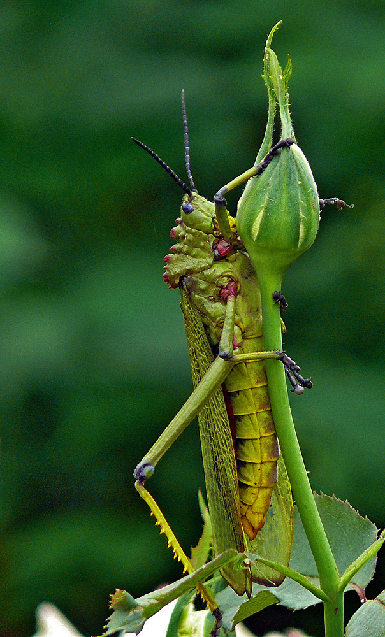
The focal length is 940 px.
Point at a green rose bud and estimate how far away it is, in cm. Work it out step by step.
Position in the image: (278, 188)
Edges: (275, 27), (276, 276)
Size in pixels = √((276 − 275)² + (276 − 27)²) = 249 px
Real size ≈ 3.8 cm
Depth = focal length × real size / size in pixels = 940 × 3.8 / 249 = 14.3 cm
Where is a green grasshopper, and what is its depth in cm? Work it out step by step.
Position in the image: (228, 386)
Edges: (182, 92), (217, 630)
Size in pixels = √((217 − 182)² + (630 − 92)²) = 539 px
Real size ≈ 10.0 cm
Depth = focal length × real size / size in pixels = 940 × 10.0 / 539 = 17.4 cm
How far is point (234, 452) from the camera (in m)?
0.175
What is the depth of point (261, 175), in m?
0.142
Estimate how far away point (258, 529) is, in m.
0.174
